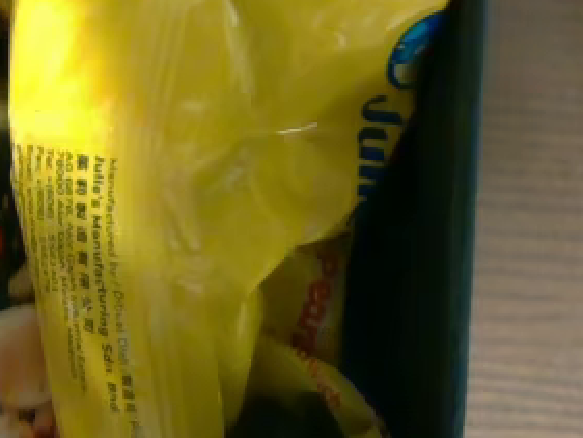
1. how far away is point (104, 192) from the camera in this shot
It's 3.2 inches away.
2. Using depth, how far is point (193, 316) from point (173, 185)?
About 0.6 inches, straight-line.
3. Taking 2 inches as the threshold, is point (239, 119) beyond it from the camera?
Yep
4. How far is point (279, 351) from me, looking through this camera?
3.7 inches from the camera.
